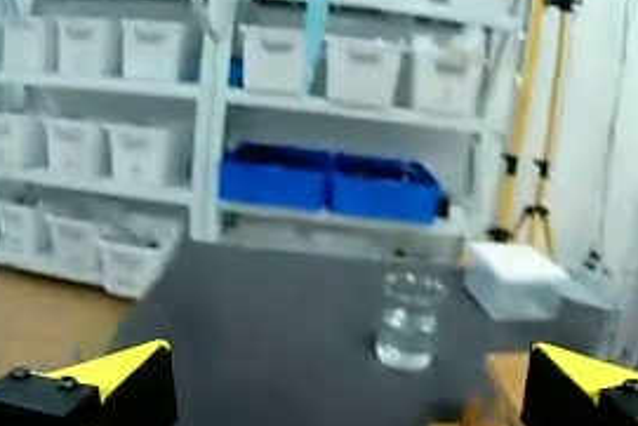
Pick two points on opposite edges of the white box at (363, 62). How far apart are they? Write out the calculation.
Physical size: about 24.2 cm
Endpoints: (360, 103), (366, 38)
Size in pixels = sqrt((366 - 360)^2 + (103 - 38)^2) = 65 px
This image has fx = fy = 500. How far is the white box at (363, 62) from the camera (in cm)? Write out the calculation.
Distance from the camera = focal length * physical size / size in pixels = 500 * 24.2 / 65 = 186.2 cm
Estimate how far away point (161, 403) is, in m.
0.101
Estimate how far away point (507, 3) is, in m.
1.831
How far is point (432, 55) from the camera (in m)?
1.791
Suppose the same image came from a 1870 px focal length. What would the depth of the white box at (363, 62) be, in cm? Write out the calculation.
Distance from the camera = focal length * physical size / size in pixels = 1870 * 24.2 / 65 = 696.2 cm
